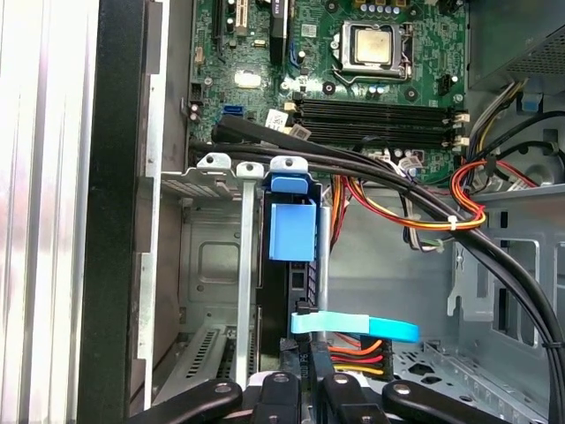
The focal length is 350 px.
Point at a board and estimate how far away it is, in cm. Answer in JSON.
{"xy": [438, 41], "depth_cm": 31.6}
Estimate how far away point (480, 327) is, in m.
0.284
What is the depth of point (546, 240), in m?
0.220
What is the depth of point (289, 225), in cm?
16.3
